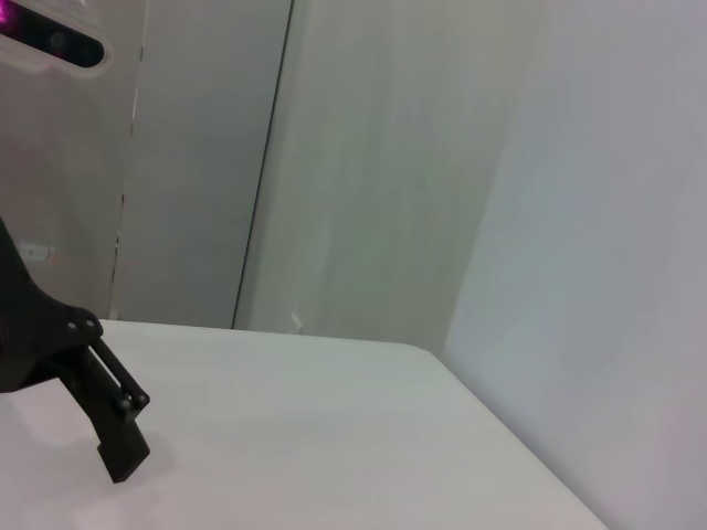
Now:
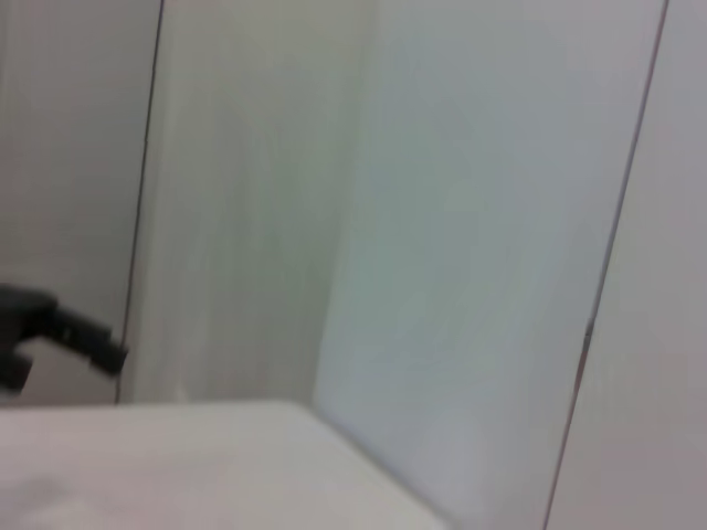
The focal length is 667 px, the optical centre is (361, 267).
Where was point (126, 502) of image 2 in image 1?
[244, 449]
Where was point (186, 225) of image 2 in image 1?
[319, 141]
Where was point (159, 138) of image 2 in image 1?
[298, 43]
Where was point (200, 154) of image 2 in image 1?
[341, 60]
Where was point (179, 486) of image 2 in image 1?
[303, 436]
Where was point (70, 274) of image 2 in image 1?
[199, 184]
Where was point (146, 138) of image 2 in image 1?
[284, 43]
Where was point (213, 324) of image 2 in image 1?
[341, 250]
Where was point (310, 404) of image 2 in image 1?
[447, 353]
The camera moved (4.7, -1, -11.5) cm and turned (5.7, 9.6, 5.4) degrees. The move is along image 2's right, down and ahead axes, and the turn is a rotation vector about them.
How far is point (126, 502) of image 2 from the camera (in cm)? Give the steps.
Same point in image 1: (244, 449)
Lens distortion: small
Without the rotation = (244, 449) rotated by (-5.7, -9.6, -5.4) degrees = (141, 549)
Disparity in y = 549 - 502 = 47 px
Pixels from centre = 549 - 267 = 282 px
Depth = (focal length × move down - pixels from centre × move ahead) / disparity = (667 × (-1) - 282 × (-11.5)) / 47 = (-667 - (-3243)) / 47 = 2576 / 47 = 54.8 cm
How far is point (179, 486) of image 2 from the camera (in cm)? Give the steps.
Same point in image 1: (303, 436)
Lens distortion: small
Without the rotation = (303, 436) rotated by (-5.7, -9.6, -5.4) degrees = (205, 525)
Disparity in y = 525 - 486 = 39 px
Pixels from centre = 525 - 267 = 258 px
Depth = (focal length × move down - pixels from centre × move ahead) / disparity = (667 × (-1) - 258 × (-11.5)) / 39 = (-667 - (-2967)) / 39 = 2300 / 39 = 59.0 cm
